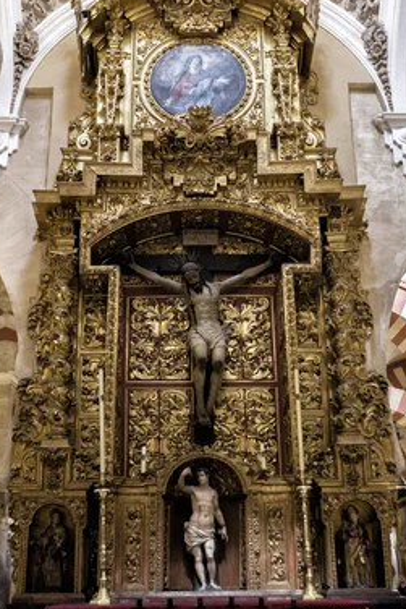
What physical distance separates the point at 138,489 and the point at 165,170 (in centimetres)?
313

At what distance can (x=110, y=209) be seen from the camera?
7.03 m

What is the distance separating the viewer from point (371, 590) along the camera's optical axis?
575cm

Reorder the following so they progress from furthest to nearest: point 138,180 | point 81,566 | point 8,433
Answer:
point 8,433 → point 138,180 → point 81,566

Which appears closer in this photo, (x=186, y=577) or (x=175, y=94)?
(x=186, y=577)

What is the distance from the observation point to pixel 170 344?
6914 millimetres

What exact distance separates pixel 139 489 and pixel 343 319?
2471 millimetres

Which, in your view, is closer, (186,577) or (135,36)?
(186,577)

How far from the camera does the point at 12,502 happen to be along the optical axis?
19.7 feet

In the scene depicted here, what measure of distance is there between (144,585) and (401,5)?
701cm

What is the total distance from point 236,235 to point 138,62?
229 centimetres

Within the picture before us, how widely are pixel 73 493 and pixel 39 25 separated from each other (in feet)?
19.0

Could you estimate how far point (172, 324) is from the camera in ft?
23.0

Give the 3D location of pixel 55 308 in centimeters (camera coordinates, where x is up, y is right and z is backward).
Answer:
(-4, -140, -676)

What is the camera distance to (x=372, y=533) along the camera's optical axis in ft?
19.8

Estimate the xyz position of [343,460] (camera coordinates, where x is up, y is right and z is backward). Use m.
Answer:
(-1.37, 1.24, -6.17)

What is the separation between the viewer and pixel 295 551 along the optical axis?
6.05 m

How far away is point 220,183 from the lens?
23.2 ft

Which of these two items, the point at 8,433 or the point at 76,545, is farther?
the point at 8,433

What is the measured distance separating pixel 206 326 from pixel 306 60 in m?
3.45

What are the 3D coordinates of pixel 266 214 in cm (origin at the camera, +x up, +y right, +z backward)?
(85, 60, -696)

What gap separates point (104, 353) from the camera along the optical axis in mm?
6659

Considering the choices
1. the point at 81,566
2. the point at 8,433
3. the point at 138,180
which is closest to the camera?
the point at 81,566
